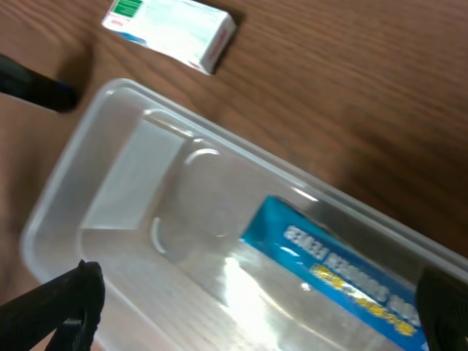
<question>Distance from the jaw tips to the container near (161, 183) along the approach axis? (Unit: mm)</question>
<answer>185 millimeters</answer>
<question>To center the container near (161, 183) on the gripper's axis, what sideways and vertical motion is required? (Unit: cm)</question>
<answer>Left 9.0 centimeters, then down 5.6 centimeters</answer>
